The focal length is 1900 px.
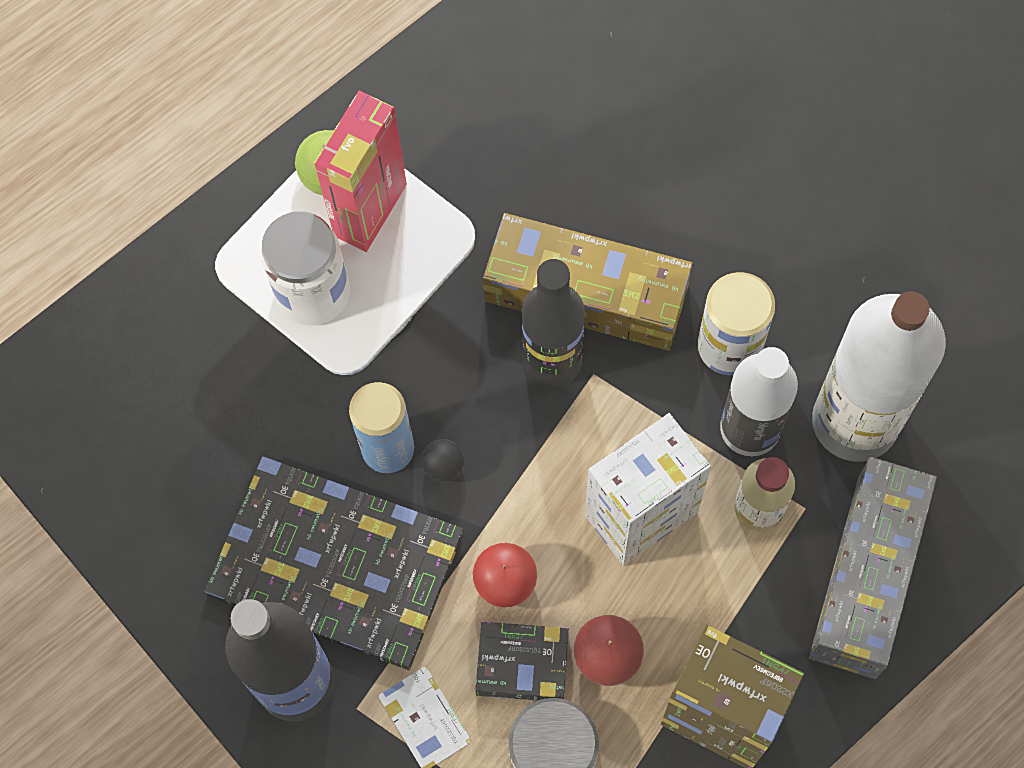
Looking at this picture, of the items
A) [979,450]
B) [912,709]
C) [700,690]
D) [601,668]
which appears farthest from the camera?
[912,709]

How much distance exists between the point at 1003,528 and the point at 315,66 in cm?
145.0

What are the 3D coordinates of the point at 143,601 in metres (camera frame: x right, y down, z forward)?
(-0.362, 0.214, 1.865)

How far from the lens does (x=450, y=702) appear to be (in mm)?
1827

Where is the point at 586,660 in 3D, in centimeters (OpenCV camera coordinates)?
(7.0, 26.0, 178.6)

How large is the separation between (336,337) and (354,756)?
1.317 ft

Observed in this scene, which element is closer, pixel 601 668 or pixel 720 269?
pixel 601 668

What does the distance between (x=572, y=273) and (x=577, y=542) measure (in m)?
0.268

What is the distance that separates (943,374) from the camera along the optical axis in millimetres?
1926

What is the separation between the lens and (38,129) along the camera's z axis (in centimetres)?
289.0

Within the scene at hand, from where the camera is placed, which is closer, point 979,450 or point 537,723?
point 537,723

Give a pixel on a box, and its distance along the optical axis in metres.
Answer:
(521, 661), 1.810 metres

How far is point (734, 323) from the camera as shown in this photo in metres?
1.818

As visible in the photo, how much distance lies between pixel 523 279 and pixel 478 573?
0.300 meters

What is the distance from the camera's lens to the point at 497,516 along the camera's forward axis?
6.188ft

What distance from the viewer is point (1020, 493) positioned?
74.18 inches

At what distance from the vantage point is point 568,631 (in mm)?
1820

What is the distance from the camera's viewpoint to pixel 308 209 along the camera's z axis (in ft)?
6.164
